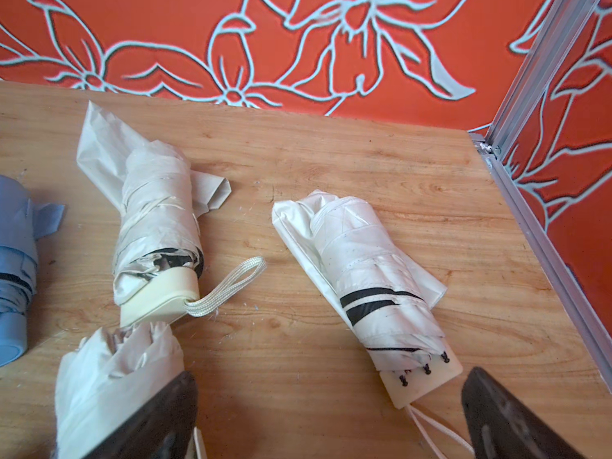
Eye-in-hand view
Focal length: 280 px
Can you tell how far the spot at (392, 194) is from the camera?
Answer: about 33.3cm
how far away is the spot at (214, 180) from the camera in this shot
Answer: about 30.8cm
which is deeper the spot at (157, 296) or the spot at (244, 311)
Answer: the spot at (244, 311)
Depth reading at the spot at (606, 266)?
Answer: about 26.5cm
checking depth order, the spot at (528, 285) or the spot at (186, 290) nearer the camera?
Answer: the spot at (186, 290)
